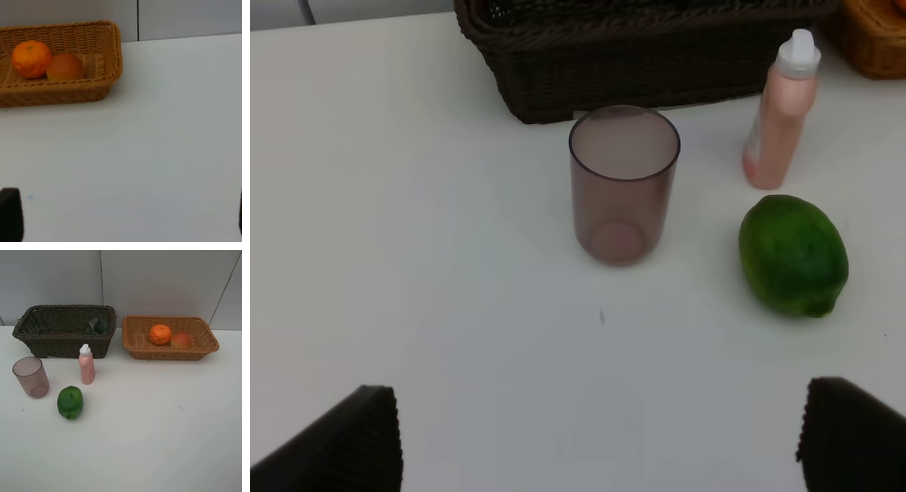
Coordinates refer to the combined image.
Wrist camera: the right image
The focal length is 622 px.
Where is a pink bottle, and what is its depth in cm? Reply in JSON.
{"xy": [782, 112], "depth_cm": 44.8}
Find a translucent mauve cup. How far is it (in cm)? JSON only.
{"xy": [624, 185], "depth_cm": 39.1}
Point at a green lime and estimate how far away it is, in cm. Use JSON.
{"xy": [793, 257], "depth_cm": 40.3}
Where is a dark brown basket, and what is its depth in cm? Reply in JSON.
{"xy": [660, 72], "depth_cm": 52.8}
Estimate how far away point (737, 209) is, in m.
0.502
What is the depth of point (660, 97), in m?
0.554
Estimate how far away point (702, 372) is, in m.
0.410
